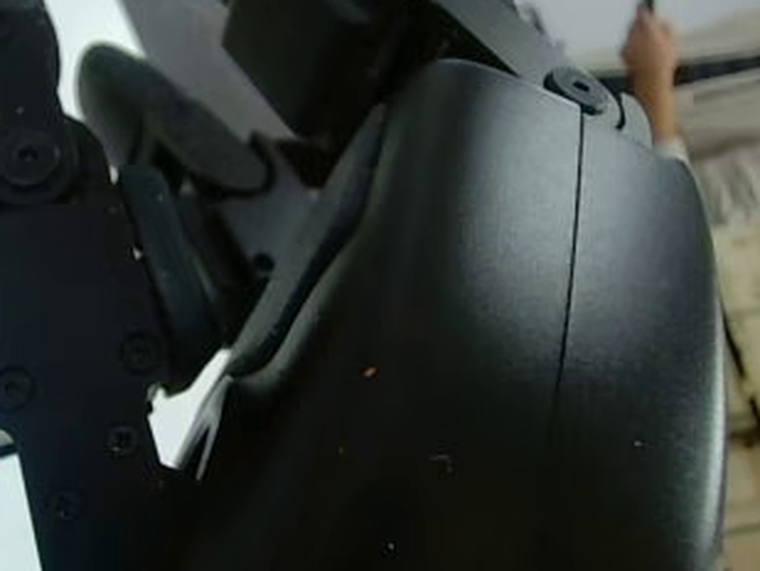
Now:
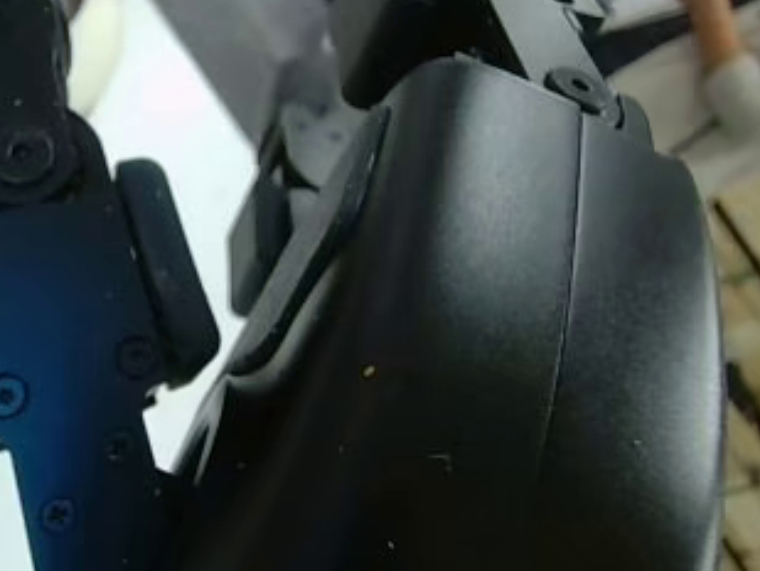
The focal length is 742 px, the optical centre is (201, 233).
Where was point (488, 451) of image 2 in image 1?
on the gripper
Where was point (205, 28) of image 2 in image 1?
out of view
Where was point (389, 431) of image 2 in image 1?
on the gripper
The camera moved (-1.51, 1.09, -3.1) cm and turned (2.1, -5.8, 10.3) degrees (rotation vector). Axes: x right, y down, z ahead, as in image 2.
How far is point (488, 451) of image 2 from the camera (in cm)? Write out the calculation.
Same point in image 1: it moves with the camera, so can't triangulate
Depth ≈ 5.6 cm
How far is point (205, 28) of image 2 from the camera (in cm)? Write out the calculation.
Same point in image 1: out of view, so can't triangulate
Depth ≈ 264.8 cm
